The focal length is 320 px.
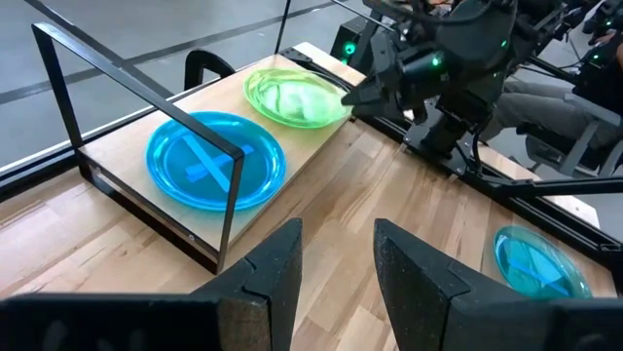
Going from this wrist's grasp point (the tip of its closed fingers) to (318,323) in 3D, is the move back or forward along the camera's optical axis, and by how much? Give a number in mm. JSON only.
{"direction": "forward", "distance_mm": 228}

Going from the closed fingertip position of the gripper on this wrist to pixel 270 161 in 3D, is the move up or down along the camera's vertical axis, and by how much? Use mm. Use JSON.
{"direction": "up", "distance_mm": 40}

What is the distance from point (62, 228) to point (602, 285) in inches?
30.27

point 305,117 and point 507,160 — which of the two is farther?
point 507,160

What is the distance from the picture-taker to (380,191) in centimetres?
51.0

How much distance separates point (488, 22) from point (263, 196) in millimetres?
290

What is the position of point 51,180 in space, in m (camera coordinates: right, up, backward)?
(-0.296, -0.003, -0.352)

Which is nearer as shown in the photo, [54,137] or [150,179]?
[150,179]

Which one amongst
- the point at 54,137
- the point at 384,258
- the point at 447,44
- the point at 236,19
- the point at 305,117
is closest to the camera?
the point at 384,258

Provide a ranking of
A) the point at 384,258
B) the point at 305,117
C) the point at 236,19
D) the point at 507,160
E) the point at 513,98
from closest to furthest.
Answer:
the point at 384,258, the point at 305,117, the point at 507,160, the point at 513,98, the point at 236,19

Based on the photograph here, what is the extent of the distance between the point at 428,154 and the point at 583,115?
1.41m

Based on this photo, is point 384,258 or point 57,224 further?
point 57,224

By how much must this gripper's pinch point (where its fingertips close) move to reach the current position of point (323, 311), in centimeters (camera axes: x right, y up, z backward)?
(0.1, -12.8, -23.8)

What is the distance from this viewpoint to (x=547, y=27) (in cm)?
34.5

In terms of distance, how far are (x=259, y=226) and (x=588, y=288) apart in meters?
0.52

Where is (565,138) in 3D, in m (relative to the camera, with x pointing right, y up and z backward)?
(1.258, 0.195, -1.559)

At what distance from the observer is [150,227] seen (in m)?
0.35

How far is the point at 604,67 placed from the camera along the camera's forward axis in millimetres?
1344

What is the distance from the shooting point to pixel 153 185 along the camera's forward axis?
0.34 meters

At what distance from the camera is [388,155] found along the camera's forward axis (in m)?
0.58

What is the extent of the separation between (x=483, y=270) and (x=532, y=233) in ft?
0.54

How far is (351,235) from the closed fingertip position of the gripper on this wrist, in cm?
33.0

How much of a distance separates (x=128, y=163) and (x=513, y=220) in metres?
0.61

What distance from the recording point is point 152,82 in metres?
1.84

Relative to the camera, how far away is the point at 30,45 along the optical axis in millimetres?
1763

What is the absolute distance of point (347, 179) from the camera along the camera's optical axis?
1.657 feet

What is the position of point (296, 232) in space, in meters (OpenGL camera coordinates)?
(-0.005, -0.016, -0.091)
